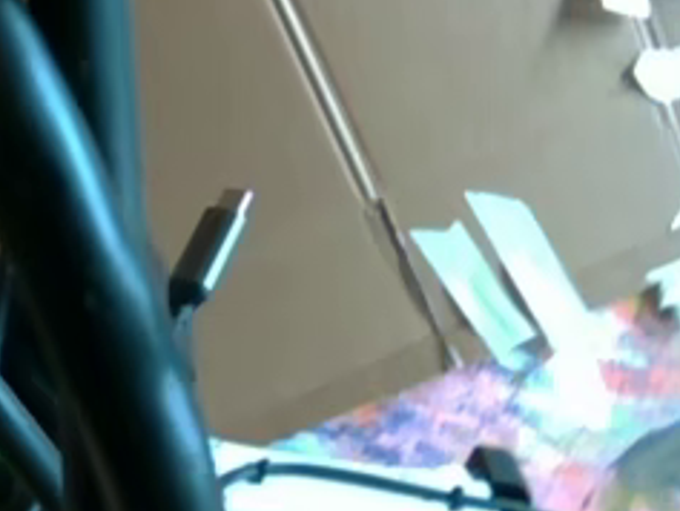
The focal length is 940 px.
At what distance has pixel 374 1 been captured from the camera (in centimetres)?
96.5

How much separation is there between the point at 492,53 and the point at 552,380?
390 mm

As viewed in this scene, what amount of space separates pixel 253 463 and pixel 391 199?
24.56 inches

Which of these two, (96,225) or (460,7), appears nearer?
(96,225)

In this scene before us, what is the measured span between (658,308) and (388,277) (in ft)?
1.03

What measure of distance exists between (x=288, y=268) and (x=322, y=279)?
0.04 meters

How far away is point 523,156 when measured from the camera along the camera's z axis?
103.4 centimetres

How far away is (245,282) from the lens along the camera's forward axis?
103.4 centimetres

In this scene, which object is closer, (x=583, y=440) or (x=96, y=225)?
(x=96, y=225)

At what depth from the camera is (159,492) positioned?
2.56 inches

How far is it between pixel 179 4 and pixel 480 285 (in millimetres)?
446

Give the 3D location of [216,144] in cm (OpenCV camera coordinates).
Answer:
(-13.2, -11.6, 98.6)

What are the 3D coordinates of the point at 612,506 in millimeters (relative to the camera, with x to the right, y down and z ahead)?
(330, 312, 1213)

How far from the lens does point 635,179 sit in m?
1.06

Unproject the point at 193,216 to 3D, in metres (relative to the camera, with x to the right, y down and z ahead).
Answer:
(-0.160, -0.042, 1.006)

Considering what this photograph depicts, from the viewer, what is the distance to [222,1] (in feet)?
3.10

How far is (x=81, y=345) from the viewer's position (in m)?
0.06

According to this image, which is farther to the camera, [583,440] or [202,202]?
[583,440]

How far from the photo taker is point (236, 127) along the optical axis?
98.3 cm

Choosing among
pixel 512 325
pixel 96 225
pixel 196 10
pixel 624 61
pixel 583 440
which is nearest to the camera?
pixel 96 225

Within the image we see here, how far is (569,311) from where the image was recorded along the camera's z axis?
109.8 cm

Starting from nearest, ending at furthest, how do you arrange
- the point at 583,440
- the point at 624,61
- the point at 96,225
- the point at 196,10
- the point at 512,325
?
the point at 96,225
the point at 196,10
the point at 624,61
the point at 512,325
the point at 583,440
